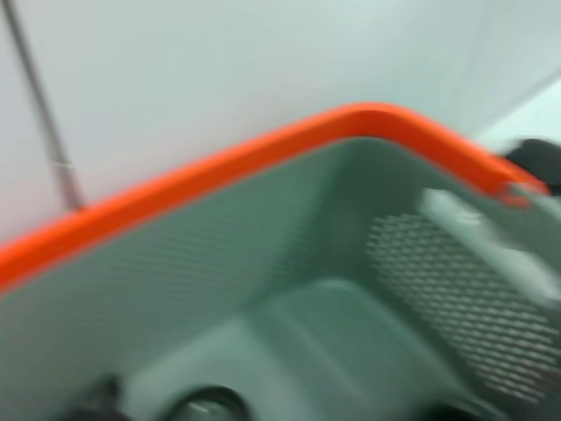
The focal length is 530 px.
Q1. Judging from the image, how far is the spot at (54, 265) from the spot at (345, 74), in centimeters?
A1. Approximately 23.2 centimeters.

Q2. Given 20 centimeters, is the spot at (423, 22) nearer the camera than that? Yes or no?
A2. No.

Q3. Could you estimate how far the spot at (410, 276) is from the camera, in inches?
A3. Approximately 17.4 inches.

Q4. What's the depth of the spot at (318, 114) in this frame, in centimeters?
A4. Approximately 39.2 centimeters.

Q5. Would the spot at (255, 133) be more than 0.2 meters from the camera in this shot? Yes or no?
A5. Yes.

